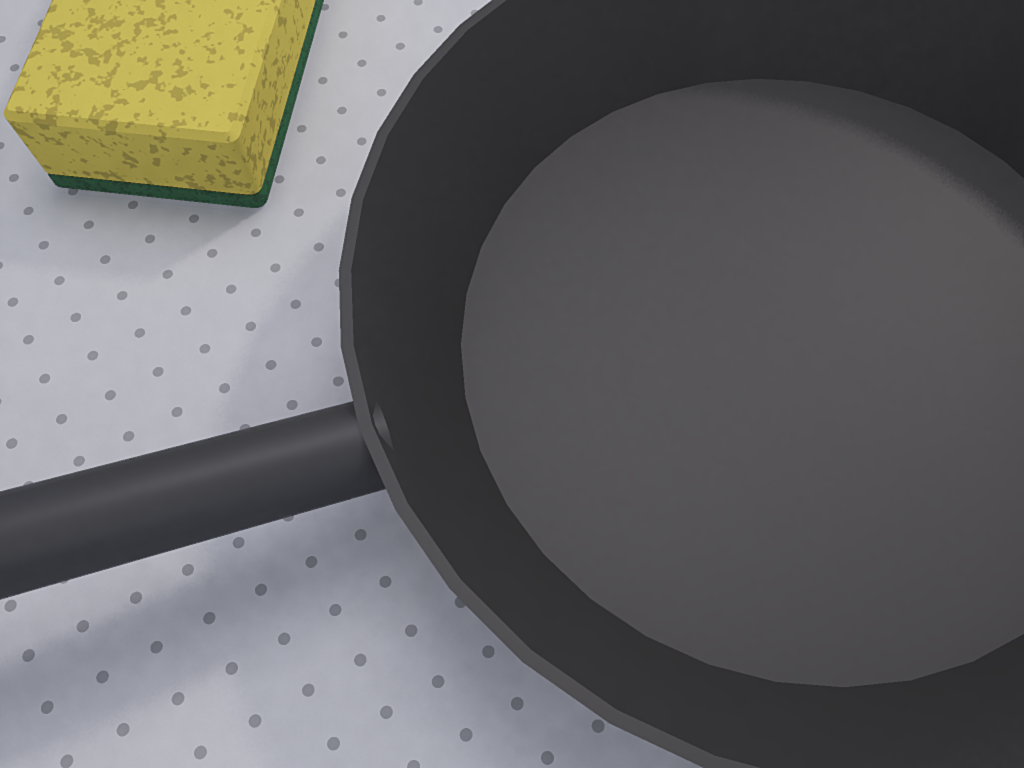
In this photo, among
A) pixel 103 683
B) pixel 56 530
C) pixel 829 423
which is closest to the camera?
pixel 56 530

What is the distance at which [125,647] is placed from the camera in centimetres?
23.9

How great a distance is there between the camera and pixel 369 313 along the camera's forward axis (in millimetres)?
232

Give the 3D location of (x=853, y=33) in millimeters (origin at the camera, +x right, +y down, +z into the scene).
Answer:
(105, -107, 294)

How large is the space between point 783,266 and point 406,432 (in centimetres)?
12.4

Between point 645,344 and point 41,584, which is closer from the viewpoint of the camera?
point 41,584

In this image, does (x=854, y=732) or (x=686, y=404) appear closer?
(x=854, y=732)

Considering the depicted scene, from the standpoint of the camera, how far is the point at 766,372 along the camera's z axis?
10.37 inches

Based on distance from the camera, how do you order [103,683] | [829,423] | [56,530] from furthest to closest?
[829,423] → [103,683] → [56,530]

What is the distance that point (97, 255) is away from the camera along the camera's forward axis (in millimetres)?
286

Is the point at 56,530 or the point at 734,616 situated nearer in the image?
the point at 56,530

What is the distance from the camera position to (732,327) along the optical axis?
26.9 cm

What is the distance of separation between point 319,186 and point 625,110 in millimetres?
98

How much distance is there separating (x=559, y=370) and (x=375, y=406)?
64 millimetres

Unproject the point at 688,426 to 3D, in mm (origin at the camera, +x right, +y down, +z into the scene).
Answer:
(47, 11, 257)

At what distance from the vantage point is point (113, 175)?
28.5 cm

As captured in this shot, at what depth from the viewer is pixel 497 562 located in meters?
0.219

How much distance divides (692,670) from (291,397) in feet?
0.421

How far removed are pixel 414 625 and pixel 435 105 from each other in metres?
0.137

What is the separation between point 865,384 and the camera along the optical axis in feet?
0.859

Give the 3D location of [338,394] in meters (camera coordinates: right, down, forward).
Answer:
(-0.048, 0.003, 0.267)

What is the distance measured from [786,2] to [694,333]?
4.30 inches

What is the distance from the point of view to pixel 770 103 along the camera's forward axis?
30.1 cm
